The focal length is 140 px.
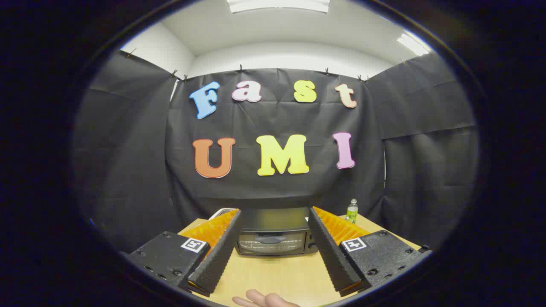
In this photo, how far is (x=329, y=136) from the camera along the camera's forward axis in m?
1.050

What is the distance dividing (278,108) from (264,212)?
898mm

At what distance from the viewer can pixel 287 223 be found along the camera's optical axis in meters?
0.483

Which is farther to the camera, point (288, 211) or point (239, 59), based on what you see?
point (239, 59)

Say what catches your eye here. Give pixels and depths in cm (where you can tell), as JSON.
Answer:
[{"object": "toaster oven", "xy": [273, 232], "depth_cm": 40.8}, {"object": "wooden table", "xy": [273, 272]}, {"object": "bottle", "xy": [352, 210], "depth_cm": 59.5}]

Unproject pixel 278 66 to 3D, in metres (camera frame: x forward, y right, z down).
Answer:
(1.191, 0.025, -1.148)

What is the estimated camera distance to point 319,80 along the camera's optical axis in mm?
1184

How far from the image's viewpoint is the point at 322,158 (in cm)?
99.7

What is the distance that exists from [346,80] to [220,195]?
1.813m

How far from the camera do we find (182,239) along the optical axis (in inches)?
2.39

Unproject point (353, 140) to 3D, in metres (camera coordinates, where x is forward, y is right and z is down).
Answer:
(1.037, 0.647, -0.175)

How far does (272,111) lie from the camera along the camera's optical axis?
3.492ft

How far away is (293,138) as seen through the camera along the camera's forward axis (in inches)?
40.63

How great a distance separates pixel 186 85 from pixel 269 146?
3.906 feet

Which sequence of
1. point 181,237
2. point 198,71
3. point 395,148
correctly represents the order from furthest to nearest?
point 198,71 → point 395,148 → point 181,237

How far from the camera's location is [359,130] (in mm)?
1060

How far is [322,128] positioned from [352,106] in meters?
0.487

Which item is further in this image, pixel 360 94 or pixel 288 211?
pixel 360 94
